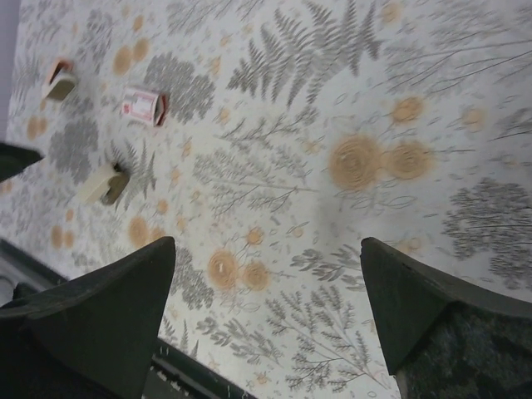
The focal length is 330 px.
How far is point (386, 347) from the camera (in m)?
0.115
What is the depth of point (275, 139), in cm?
30.9
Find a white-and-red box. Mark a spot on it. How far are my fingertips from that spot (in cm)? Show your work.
Where the fingertips would meet: at (267, 244), depth ≈ 14.9 cm
White-and-red box: at (145, 105), depth ≈ 39.0 cm
Forward = object depth - fingertip depth = 39.0 - 14.9 = 24.1 cm
Right of the fingertips ≈ -14.8 cm
Down from the fingertips ≈ -13.6 cm
Straight-line distance = √(forward² + right² + down²) = √(24.1² + (-14.8)² + (-13.6)²) = 31.4 cm
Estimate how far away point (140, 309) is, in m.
0.107
